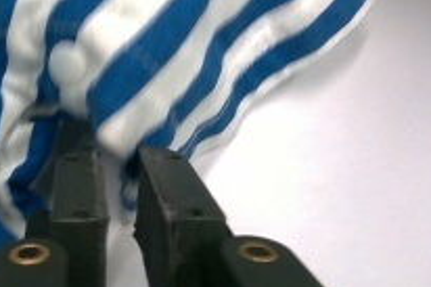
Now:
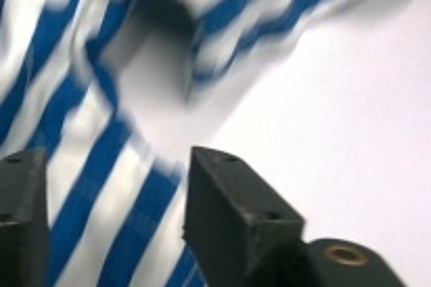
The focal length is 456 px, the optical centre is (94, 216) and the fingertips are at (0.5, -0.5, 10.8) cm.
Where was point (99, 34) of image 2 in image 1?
[25, 171]
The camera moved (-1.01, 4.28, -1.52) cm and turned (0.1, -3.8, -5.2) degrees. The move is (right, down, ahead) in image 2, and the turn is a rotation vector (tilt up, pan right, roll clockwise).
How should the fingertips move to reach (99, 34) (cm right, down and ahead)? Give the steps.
In image 1: (25, 171)
Lens distortion: small
Without the rotation = (25, 171) rotated by (-0.1, 3.8, 5.2) degrees = (60, 167)
Parallax in y = 167 - 34 = 133 px
Pixels from centre = 167 - 216 = -49 px
Depth = (focal length × move down - pixels from centre × move ahead) / parallax = (456 × 4.28 - (-49) × (-1.52)) / 133 = (1951.68 - 74.48) / 133 = 1877.2 / 133 = 14.1 cm
Right of the camera = (x - centre x) × depth / focal length = (99 - 94) × 14.1 / 456 = 0.2 cm
Down from the camera = (y - centre y) × depth / focal length = (34 - 216) × 14.1 / 456 = -5.6 cm
Offset = (right, down, depth) - fingertips = (0.2, -5.6, 14.1) - (0.5, -0.5, 10.8) = (-0.3, -5.1, 3.3) cm
Between the fingers? no
